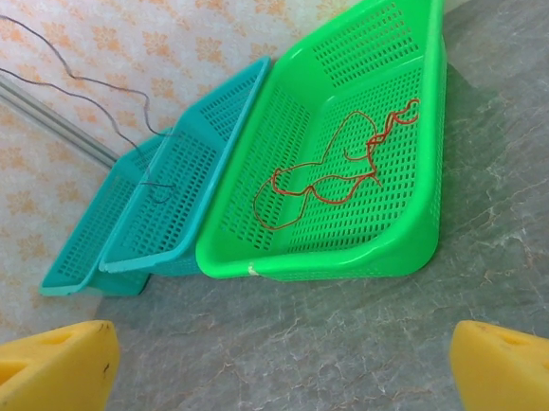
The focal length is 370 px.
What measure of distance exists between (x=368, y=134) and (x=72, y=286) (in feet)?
1.672

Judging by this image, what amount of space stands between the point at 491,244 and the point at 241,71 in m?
0.470

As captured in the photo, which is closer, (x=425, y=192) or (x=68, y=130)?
(x=425, y=192)

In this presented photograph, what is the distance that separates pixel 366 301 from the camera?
339 millimetres

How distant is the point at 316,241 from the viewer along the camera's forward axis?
16.44 inches

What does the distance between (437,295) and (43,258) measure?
755 mm

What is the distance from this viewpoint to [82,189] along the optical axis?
85.0 centimetres

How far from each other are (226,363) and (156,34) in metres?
0.526

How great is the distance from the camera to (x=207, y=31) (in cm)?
59.7

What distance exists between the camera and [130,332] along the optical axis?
60.8 cm

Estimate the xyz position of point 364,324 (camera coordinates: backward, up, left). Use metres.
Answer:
(-0.327, -0.105, -0.080)

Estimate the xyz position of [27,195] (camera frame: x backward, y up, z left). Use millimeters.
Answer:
(-763, 20, 506)

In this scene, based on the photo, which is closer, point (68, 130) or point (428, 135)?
point (428, 135)

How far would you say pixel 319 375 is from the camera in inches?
13.04

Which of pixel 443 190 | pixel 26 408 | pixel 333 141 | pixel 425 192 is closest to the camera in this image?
pixel 26 408

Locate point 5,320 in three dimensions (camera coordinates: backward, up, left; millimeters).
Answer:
(-683, -210, 490)

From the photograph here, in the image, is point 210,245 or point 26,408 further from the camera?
point 210,245

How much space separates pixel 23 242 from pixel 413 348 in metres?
0.754

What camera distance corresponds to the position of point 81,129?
0.853 meters

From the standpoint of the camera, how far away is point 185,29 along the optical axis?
60.2 centimetres

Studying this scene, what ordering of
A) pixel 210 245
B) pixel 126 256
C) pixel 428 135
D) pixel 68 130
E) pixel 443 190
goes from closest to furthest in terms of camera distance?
pixel 428 135, pixel 443 190, pixel 210 245, pixel 126 256, pixel 68 130

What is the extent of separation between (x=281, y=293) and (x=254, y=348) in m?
0.066

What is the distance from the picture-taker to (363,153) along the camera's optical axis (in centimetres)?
44.4
